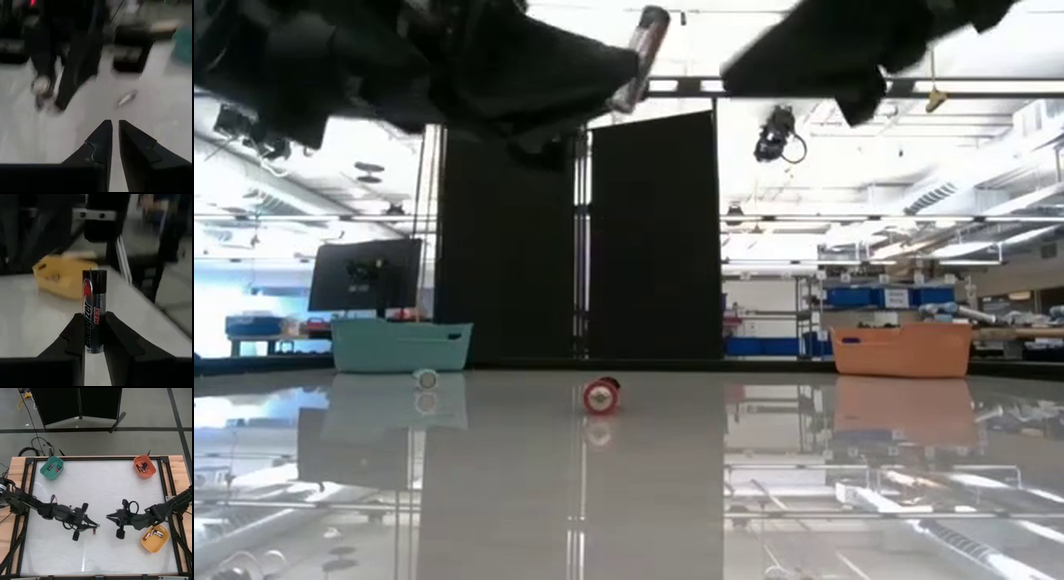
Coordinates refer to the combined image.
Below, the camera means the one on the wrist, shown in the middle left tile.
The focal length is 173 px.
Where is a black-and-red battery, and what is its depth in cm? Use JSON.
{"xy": [95, 303], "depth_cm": 9.4}
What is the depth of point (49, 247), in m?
0.178
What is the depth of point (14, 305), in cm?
38.7
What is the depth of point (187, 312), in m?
1.745
